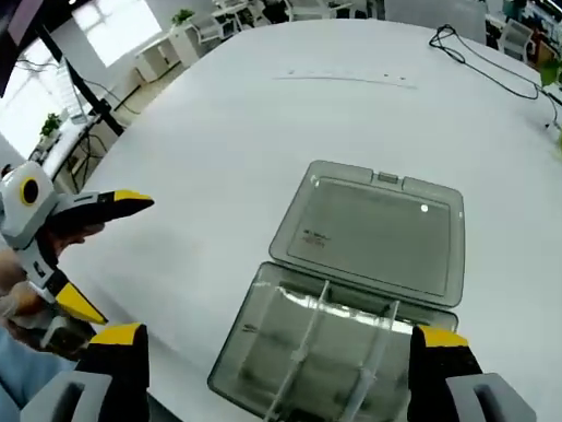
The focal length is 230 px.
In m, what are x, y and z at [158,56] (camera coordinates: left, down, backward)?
(2.271, -2.960, -3.185)

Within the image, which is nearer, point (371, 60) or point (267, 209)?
point (267, 209)

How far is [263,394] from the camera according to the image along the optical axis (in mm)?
158

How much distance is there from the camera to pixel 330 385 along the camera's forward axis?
0.493 feet

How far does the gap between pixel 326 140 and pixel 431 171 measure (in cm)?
14.3

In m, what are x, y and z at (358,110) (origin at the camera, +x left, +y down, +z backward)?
(-0.118, -0.155, -0.319)

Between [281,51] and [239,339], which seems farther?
[281,51]

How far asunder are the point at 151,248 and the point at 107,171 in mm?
355

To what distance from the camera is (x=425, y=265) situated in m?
0.16

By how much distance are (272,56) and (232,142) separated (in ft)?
1.22

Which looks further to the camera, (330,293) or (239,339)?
(330,293)

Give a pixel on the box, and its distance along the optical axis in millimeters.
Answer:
[258, 370], 172 millimeters

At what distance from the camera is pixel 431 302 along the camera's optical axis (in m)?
0.13

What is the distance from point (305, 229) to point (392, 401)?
0.18 metres

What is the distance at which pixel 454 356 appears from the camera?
0.195 feet

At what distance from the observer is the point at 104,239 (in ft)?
1.07

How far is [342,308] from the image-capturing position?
185 mm

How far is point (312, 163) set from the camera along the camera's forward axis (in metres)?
0.24
